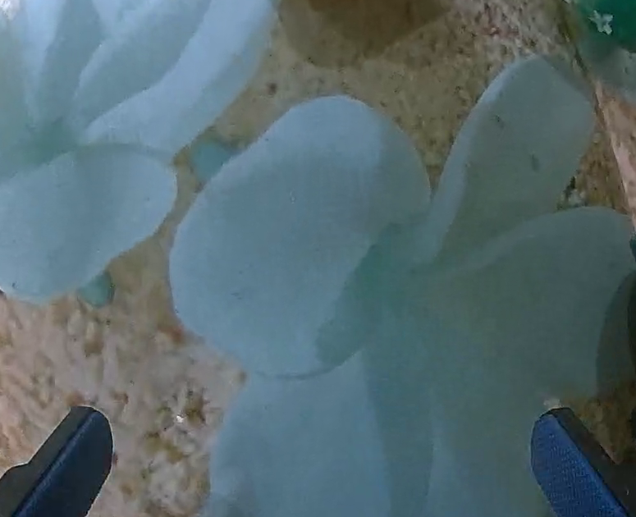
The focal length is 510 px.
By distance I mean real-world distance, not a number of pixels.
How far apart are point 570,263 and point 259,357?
11.5cm

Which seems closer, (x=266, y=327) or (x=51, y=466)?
(x=51, y=466)

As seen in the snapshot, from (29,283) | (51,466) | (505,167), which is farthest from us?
(505,167)

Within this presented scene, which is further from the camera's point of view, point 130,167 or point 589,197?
point 589,197

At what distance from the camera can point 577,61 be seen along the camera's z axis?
180 mm

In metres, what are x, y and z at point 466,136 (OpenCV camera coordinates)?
(0.051, -0.042, 0.166)

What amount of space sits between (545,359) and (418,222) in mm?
67

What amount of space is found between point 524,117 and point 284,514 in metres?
0.161

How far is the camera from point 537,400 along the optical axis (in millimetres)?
160

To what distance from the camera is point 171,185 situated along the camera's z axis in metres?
0.148

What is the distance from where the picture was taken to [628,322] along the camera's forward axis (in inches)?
6.68

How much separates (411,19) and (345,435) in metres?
0.146

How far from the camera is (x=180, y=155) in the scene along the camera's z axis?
150mm

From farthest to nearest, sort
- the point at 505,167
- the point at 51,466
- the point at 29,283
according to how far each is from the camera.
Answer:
the point at 505,167 → the point at 29,283 → the point at 51,466

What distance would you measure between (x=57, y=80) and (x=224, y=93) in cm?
5.9

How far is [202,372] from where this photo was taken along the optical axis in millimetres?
144

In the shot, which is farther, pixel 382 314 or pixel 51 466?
pixel 382 314

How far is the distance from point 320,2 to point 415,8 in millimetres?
36

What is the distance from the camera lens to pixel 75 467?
8.9 cm

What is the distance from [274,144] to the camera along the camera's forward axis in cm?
15.5

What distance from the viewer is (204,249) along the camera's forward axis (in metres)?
0.148

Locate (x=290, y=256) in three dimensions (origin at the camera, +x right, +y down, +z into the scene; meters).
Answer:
(-0.008, -0.001, 0.152)

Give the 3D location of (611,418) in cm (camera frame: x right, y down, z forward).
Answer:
(11.4, 6.2, 16.4)
